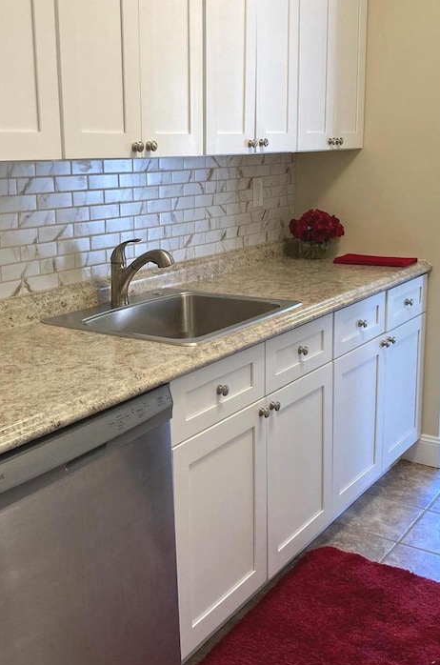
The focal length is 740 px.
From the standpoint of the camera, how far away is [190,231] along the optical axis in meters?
2.86

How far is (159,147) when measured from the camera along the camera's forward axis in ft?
7.05

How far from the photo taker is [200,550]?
2.01 meters

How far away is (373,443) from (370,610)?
2.51 ft

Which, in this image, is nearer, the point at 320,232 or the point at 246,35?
the point at 246,35

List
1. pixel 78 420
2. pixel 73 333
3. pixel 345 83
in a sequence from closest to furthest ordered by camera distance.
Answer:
1. pixel 78 420
2. pixel 73 333
3. pixel 345 83

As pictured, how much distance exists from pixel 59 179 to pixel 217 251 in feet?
3.07

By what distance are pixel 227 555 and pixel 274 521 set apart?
0.28 m

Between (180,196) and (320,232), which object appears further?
(320,232)

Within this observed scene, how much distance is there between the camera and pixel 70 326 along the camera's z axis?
2.16 m

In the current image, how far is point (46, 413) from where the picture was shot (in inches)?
58.4

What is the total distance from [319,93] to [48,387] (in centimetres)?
187

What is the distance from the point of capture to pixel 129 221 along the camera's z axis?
8.33 feet

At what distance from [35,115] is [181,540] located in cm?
112

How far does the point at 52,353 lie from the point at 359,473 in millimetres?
1518

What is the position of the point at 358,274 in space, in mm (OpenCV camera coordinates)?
(568, -237, 3000)

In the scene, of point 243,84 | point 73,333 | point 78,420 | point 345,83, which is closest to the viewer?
point 78,420

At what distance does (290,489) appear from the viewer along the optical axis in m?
2.43

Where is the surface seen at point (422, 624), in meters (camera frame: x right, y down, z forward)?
(0.63, 0.90, 2.33)

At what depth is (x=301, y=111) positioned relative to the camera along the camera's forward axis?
2834 millimetres

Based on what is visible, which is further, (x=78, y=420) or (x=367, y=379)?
(x=367, y=379)

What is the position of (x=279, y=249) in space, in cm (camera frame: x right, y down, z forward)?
(28, -39, 342)

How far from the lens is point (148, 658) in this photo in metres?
1.83
